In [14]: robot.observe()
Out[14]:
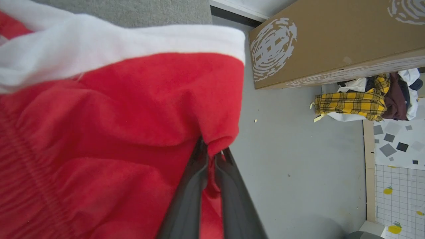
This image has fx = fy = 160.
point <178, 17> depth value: 17.4 cm.
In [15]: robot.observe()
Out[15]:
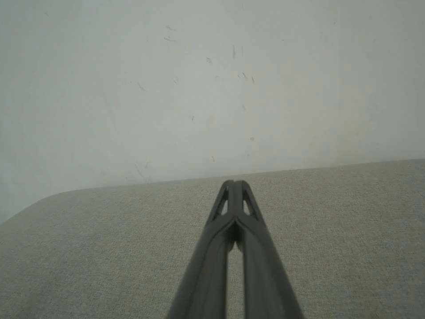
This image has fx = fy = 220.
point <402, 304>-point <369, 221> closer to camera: Point <402, 304>.
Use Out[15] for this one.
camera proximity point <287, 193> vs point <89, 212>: Point <287, 193>.
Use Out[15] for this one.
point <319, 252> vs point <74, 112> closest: Point <319, 252>.
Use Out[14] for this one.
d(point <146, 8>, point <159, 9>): 1.4 cm.
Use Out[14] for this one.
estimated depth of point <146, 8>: 15.3 cm.
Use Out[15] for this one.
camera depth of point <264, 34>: 46.4 cm.
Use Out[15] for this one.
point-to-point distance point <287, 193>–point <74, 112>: 67.3 cm.
